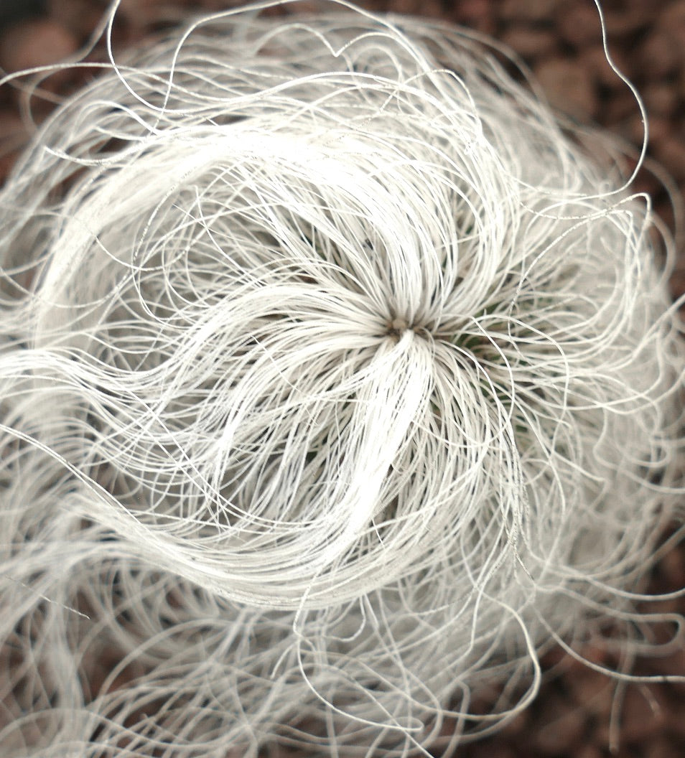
From the camera's point of view, is the brown pebble located at (567,87) or the spot at (120,246) farther away?
The brown pebble located at (567,87)
What distance is the spot at (182,204) from the camera at?
17.6 centimetres
What depth does the camera see the spot at (388,314) at?
17.2 centimetres
For this image, determine the depth of the spot at (406,371).
16.7 centimetres
